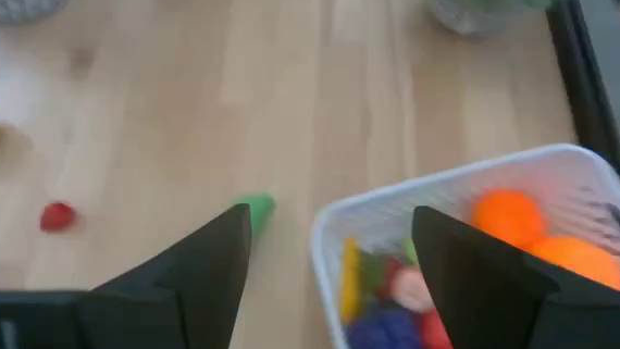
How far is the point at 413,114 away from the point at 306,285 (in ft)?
0.613

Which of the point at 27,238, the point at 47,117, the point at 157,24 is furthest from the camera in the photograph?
the point at 157,24

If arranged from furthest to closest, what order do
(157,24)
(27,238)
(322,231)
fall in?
1. (157,24)
2. (27,238)
3. (322,231)

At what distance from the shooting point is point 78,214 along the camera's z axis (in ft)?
1.002

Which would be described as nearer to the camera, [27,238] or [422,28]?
[27,238]

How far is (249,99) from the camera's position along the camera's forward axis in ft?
1.131

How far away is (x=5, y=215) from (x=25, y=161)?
2.07 inches

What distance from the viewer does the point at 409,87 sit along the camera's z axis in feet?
1.147

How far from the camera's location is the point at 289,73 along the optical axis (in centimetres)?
35.4

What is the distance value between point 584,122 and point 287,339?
1.066 feet

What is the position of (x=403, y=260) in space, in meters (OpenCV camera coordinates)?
(0.070, 0.064, 0.269)

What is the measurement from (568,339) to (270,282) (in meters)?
0.254

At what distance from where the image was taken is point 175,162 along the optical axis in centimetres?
32.2

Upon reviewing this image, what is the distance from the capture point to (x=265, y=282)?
290 mm

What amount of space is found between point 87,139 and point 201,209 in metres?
0.137

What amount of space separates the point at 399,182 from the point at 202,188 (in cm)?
17.7

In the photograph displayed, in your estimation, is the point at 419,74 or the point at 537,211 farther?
the point at 419,74

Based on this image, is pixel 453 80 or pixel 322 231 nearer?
pixel 322 231

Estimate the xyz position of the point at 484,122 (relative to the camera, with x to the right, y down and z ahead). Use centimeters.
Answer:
(16.4, -4.9, 33.8)

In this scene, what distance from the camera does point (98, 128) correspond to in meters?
0.333

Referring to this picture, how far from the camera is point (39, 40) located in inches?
14.42

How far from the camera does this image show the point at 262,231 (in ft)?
0.994

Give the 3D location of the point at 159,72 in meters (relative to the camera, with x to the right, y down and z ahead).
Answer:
(-0.155, -0.105, 0.354)
